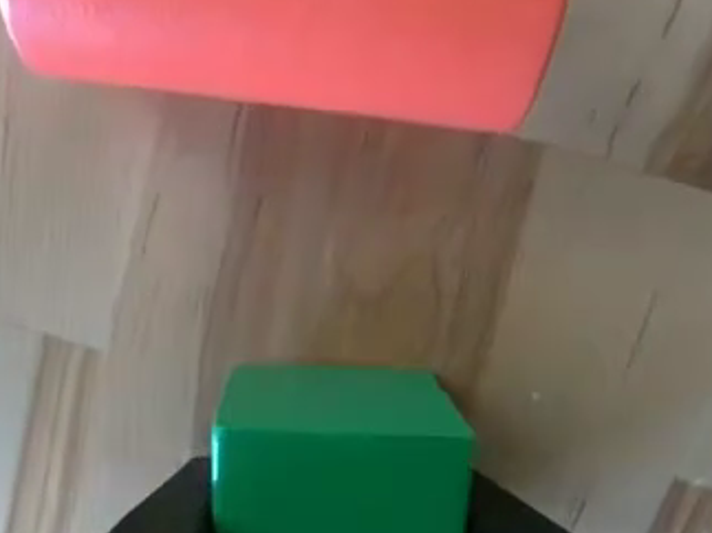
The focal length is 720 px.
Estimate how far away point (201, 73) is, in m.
0.085
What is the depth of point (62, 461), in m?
0.122
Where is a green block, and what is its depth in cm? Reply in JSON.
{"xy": [342, 441], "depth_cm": 8.2}
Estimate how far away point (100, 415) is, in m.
0.118
